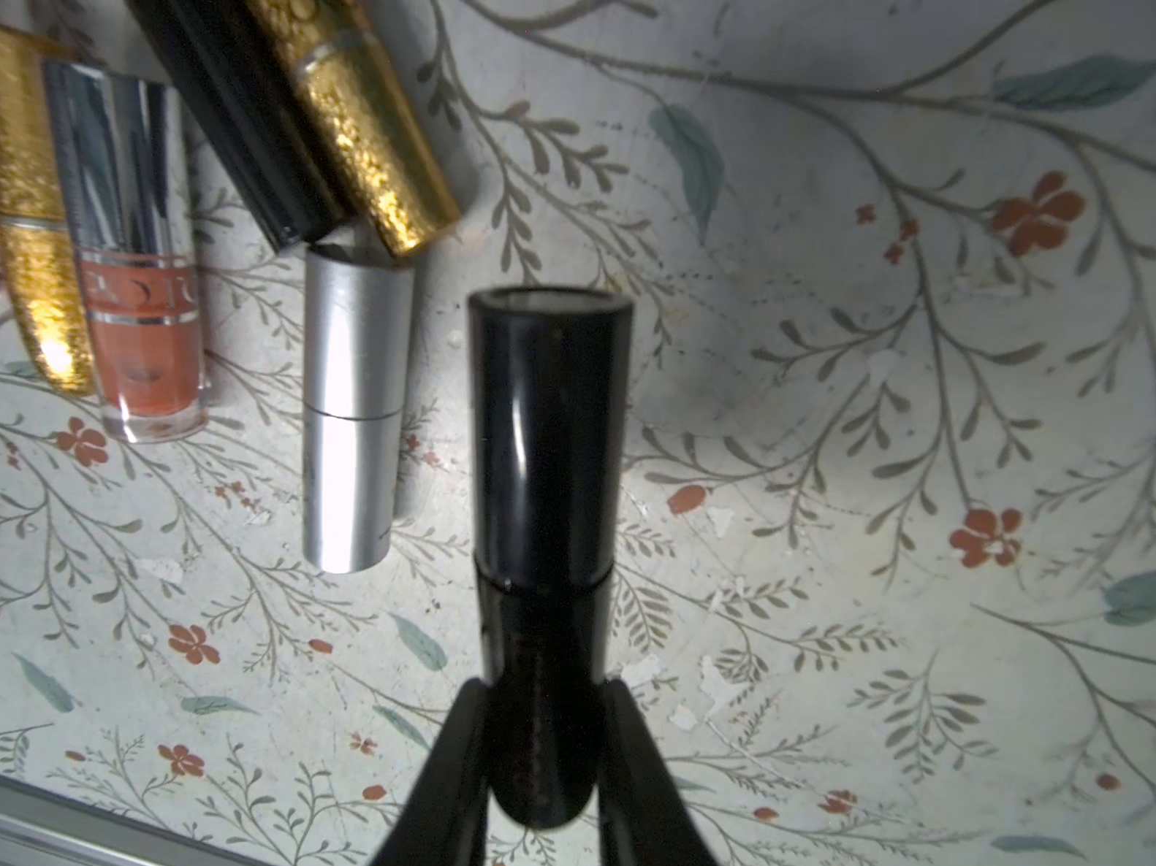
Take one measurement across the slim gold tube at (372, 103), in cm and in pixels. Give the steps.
Actual size ≈ 1.8 cm
Endpoints: (319, 131), (401, 88)
Apparent size = √((401 − 319)² + (131 − 88)²) = 93 px
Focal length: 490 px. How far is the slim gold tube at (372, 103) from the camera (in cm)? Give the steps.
Distance = focal length × actual size / apparent size = 490 × 1.8 / 93 = 9.5 cm
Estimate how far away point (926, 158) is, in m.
0.102
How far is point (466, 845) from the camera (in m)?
0.070
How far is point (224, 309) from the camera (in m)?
0.128
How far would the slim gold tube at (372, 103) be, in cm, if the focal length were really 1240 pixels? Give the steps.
Distance = focal length × actual size / apparent size = 1240 × 1.8 / 93 = 24.0 cm
